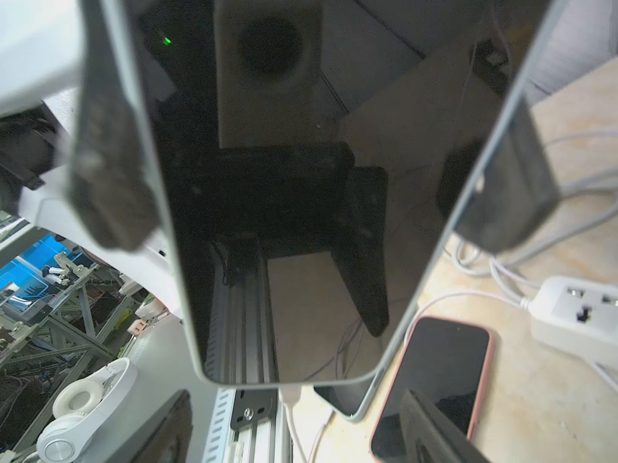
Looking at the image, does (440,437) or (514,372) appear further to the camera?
(514,372)

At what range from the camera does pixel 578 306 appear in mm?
210

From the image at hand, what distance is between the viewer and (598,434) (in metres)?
0.179

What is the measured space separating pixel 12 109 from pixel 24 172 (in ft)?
0.170

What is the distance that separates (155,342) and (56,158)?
0.528m

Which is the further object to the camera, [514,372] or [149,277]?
[149,277]

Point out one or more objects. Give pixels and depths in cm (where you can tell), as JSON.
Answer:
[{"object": "white power strip", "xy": [594, 316], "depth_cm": 20.0}, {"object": "white charging cable", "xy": [292, 401]}]

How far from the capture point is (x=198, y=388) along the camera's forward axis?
0.421m

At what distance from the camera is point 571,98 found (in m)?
0.436

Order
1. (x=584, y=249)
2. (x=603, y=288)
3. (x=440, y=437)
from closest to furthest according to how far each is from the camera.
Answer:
(x=440, y=437) < (x=603, y=288) < (x=584, y=249)

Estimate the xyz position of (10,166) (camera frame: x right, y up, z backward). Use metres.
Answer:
(-0.251, 0.051, -0.209)

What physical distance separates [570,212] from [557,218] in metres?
0.012

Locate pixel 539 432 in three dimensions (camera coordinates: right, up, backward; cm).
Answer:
(17.0, -13.8, -19.3)

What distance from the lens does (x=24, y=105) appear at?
188 millimetres

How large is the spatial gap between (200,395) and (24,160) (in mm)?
366

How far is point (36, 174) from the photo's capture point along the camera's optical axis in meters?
0.220

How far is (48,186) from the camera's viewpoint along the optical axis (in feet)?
0.738

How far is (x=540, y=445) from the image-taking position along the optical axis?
0.619 feet
